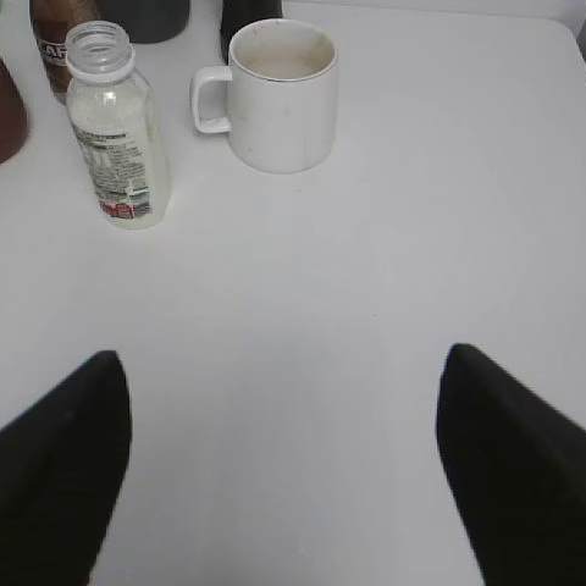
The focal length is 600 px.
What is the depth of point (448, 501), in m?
0.332
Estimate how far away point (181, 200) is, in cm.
46.0
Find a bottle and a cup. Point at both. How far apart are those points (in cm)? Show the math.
Bottle: pixel (109, 94), depth ~ 36.1 cm
Cup: pixel (298, 128), depth ~ 45.1 cm
Difference across the image ~ 11.4 cm
Depth difference = 45.1 - 36.1 = 9.0 cm
Distance = sqrt(difference across the image**2 + depth difference**2) = sqrt(11.4**2 + 9.0**2) = 14.5 cm
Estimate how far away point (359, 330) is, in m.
0.397
